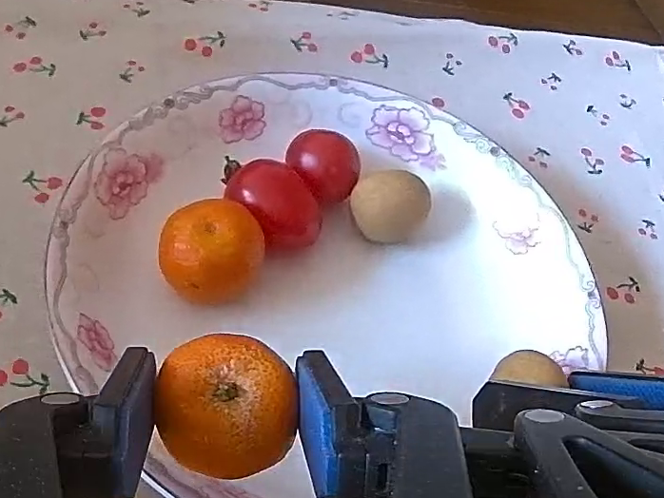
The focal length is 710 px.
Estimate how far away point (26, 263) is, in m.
0.246
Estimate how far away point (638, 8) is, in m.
0.946
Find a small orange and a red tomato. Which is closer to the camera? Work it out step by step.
Small orange: pixel (226, 399), depth ≈ 13.9 cm
Red tomato: pixel (327, 159), depth ≈ 25.7 cm
Depths: 13.9 < 25.7
Closer to the camera: small orange
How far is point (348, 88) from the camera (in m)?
0.281
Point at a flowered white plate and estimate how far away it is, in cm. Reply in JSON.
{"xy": [497, 275], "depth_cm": 25.4}
